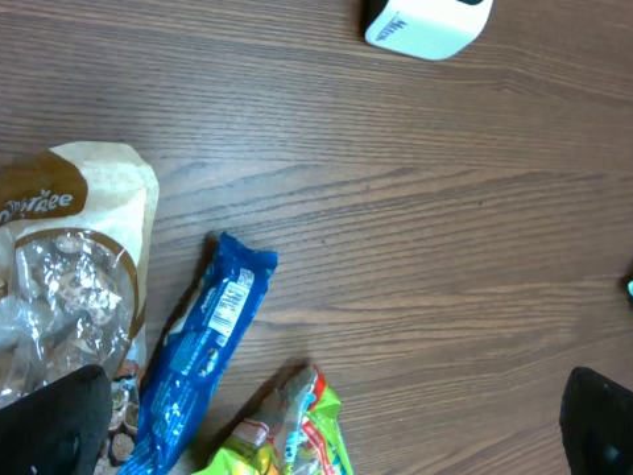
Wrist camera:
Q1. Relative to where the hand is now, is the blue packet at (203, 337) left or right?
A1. left

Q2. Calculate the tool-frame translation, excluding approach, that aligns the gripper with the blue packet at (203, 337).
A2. left 8.6 cm, then down 11.7 cm

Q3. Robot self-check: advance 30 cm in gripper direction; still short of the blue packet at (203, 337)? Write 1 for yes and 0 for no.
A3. 0

